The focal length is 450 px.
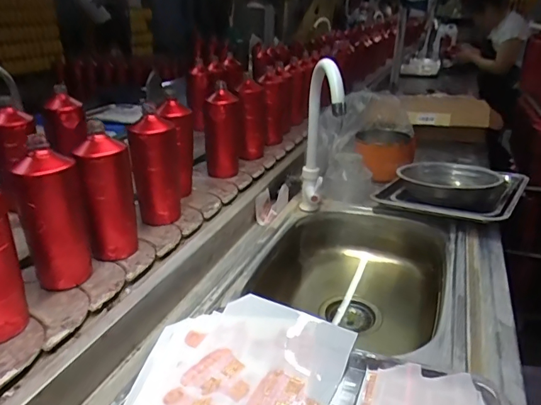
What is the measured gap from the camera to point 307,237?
970 mm

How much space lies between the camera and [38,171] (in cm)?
60.6

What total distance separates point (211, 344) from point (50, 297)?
0.849 feet

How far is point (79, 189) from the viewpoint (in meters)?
0.662

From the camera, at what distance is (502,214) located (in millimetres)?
841

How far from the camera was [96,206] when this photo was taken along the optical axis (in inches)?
27.24

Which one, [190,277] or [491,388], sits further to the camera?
[190,277]

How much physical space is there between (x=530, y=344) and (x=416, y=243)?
1193 millimetres

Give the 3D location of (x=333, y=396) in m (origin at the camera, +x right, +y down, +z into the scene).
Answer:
(0.070, 0.215, 0.505)

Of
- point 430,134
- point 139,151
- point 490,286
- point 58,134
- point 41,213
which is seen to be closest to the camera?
point 41,213

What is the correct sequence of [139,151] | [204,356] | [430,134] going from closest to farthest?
[204,356] → [139,151] → [430,134]

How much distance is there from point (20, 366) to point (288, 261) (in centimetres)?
57.2

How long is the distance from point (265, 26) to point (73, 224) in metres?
2.284

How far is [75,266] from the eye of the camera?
26.59 inches

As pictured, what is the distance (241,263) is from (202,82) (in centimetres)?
88.4

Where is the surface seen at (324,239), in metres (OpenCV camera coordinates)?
(0.117, 0.080, 0.975)

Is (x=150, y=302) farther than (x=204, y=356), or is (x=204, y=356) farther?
(x=150, y=302)

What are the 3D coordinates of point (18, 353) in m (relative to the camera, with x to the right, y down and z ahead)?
(-0.299, 0.179, 0.539)

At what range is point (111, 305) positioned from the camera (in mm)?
629

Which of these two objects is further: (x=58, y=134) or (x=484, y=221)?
(x=58, y=134)

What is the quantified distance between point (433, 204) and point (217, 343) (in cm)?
56.7

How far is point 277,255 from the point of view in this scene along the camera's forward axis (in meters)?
0.975

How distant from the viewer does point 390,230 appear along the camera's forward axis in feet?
3.158
